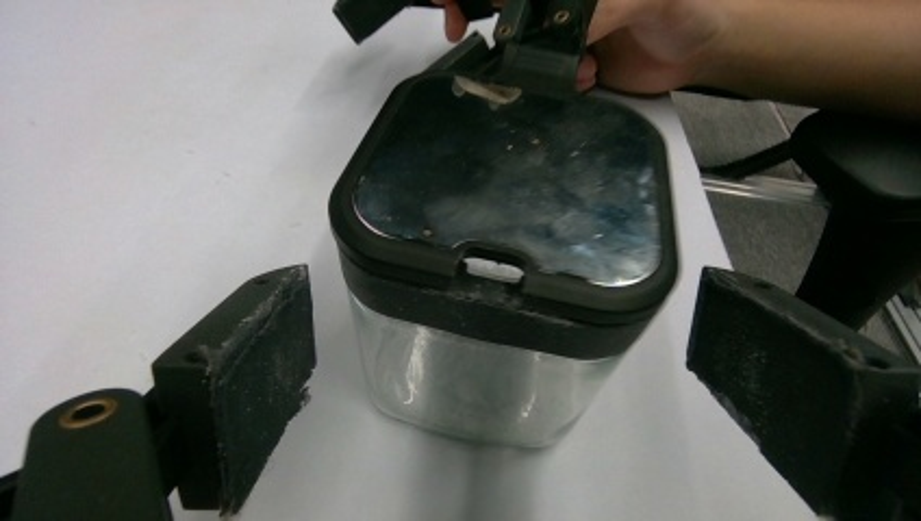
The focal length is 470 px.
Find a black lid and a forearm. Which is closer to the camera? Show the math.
Black lid: at (522, 183), depth ≈ 10.6 cm
Forearm: at (819, 53), depth ≈ 25.3 cm
Comparison: 10.6 < 25.3
Answer: black lid
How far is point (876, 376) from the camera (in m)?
0.061
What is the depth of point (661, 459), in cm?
15.7
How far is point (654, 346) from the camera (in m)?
0.184
